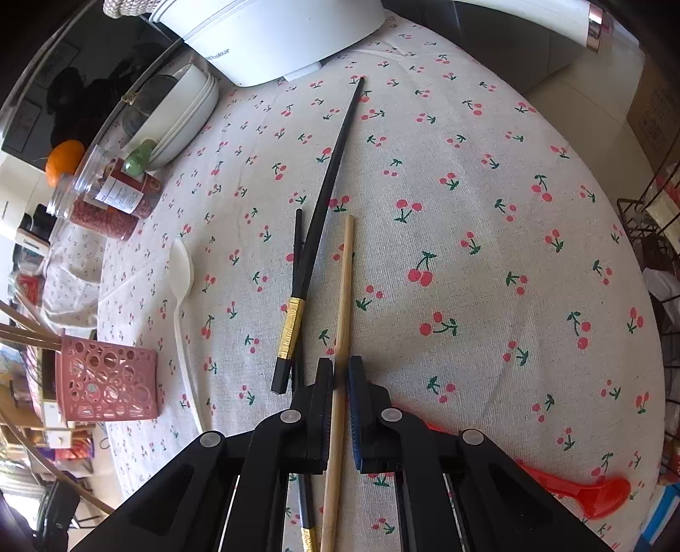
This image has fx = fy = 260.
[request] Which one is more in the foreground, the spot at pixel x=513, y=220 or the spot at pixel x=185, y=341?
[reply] the spot at pixel x=513, y=220
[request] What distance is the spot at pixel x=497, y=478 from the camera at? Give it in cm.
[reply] 5.0 cm
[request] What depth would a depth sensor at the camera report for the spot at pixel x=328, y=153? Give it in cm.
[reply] 16.2 cm
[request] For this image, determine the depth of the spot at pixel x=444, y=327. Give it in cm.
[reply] 11.4 cm
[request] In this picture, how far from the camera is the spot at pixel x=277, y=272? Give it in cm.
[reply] 15.7 cm
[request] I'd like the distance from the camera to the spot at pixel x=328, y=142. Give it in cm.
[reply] 16.5 cm
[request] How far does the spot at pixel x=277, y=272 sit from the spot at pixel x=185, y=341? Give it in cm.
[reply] 10.1 cm
